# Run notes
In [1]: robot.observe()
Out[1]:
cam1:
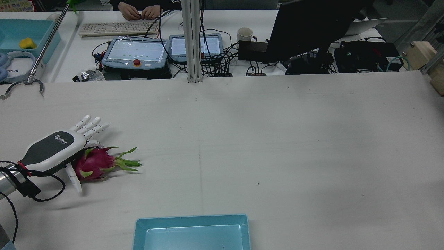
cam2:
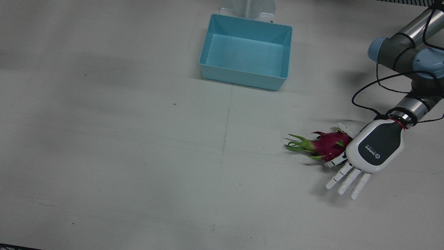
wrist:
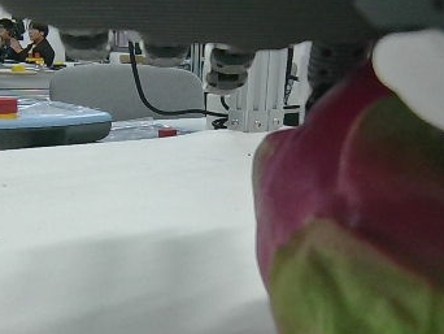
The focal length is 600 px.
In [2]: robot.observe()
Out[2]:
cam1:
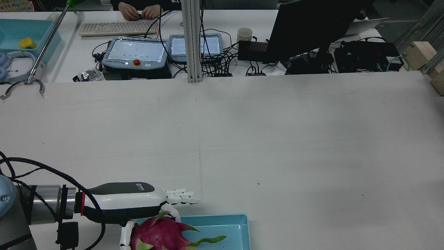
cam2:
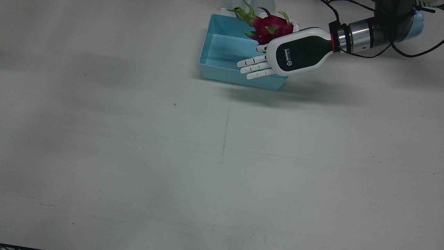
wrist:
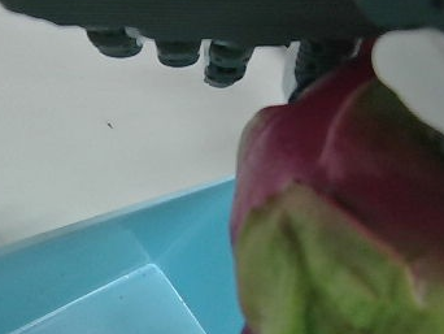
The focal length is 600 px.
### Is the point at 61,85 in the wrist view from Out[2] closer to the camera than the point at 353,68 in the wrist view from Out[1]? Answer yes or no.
no

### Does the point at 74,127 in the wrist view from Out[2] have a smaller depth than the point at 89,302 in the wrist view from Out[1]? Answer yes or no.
no

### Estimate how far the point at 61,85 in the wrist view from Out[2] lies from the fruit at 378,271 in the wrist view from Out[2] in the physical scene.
48.7cm

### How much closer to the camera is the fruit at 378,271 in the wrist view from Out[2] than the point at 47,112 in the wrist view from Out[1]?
55.4cm

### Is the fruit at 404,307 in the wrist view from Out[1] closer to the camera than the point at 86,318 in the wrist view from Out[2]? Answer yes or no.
yes

